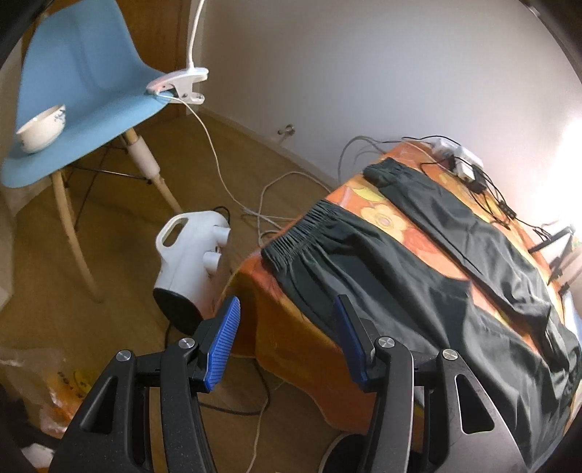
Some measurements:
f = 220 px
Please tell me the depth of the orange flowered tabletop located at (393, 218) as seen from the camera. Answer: 10.3 in
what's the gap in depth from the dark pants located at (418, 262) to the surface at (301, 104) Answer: 19.6 in
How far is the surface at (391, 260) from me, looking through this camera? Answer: 7.8 in
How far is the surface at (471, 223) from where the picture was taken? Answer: 10.8 in
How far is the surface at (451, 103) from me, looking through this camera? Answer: 15.3 in
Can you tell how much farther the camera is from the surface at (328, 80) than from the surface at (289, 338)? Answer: 15.2 in
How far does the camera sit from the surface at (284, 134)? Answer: 33.0 in
